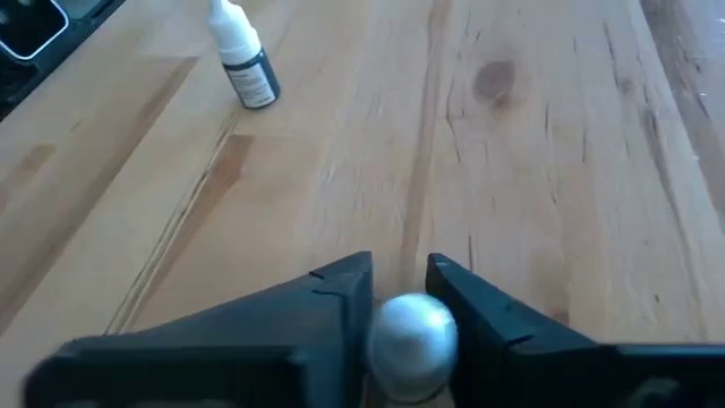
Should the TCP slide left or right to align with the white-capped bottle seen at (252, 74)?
Left
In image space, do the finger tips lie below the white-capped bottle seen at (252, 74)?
Yes
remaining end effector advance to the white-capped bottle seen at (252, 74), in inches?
2.8 inches
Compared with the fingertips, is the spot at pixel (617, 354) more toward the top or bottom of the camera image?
Bottom
